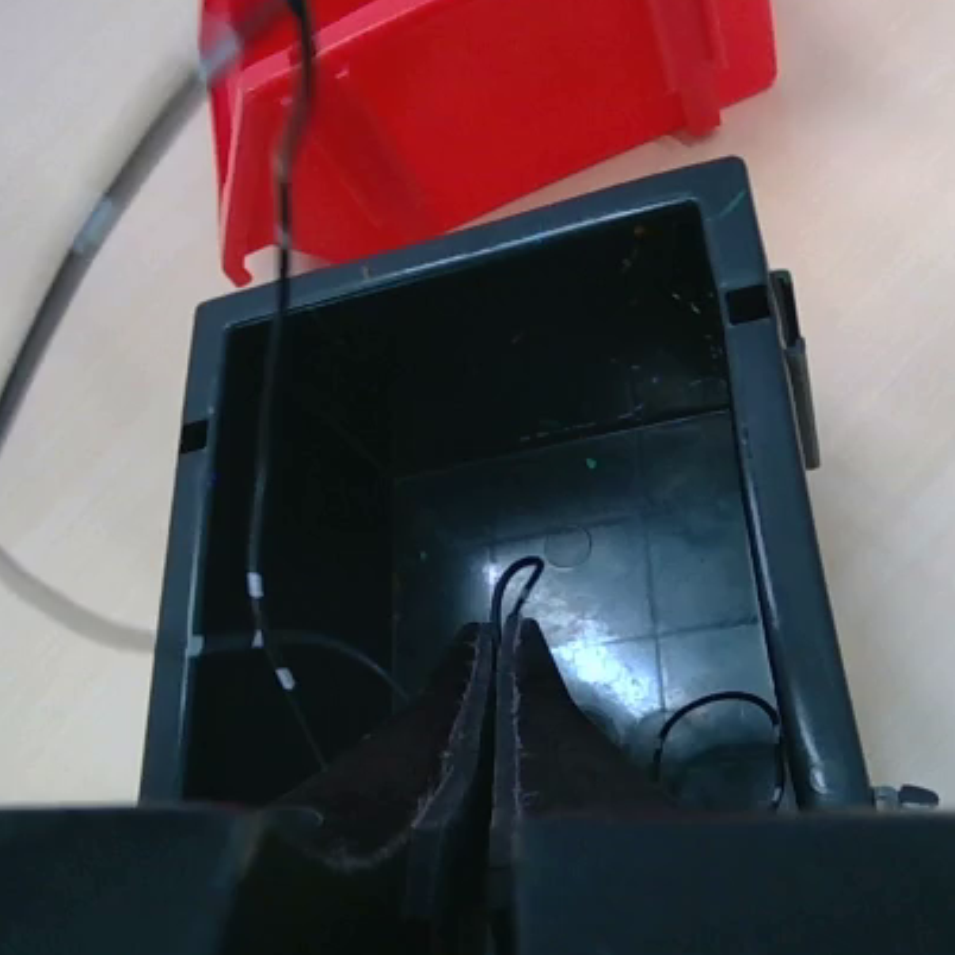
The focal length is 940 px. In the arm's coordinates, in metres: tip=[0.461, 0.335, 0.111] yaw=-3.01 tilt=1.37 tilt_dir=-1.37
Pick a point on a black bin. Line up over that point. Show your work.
Black bin: at (554, 383)
Going straight down, the gripper lands at: (616, 755)
Gap right in the picture ≈ -0.003 m
Gap up in the picture ≈ 0.081 m
Picture right, in the arm's axes = (cos(yaw), sin(yaw)) = (cos(-3.01), sin(-3.01)) = (-0.991, -0.131)
Picture up, in the arm's axes = (-sin(yaw), cos(yaw)) = (0.131, -0.991)
Move = gap right * picture right + gap up * picture up = -0.003 * (-0.991, -0.131) + 0.081 * (0.131, -0.991) = (0.014, -0.080) m
Target = tip + move = (0.461, 0.335) + (0.014, -0.080) = (0.475, 0.255) m
Distance to move = sqrt(0.014^2 + (-0.080)^2) = 0.081 m
Lined up to begin with (within 0.02 m)? 0.081 >= 0.02, so no
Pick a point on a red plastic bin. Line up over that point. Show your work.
Red plastic bin: at (485, 70)
Going straight down, the gripper lands at: (616, 755)
Gap right in the picture ≈ -0.012 m
Gap up in the picture ≈ 0.162 m
Picture right, in the arm's axes = (cos(yaw), sin(yaw)) = (cos(-3.01), sin(-3.01)) = (-0.991, -0.131)
Picture up, in the arm's axes = (-sin(yaw), cos(yaw)) = (0.131, -0.991)
Move = gap right * picture right + gap up * picture up = -0.012 * (-0.991, -0.131) + 0.162 * (0.131, -0.991) = (0.033, -0.159) m
Target = tip + move = (0.461, 0.335) + (0.033, -0.159) = (0.494, 0.176) m
Distance to move = sqrt(0.033^2 + (-0.159)^2) = 0.162 m
Lined up to begin with (within 0.02 m)? 0.162 >= 0.02, so no
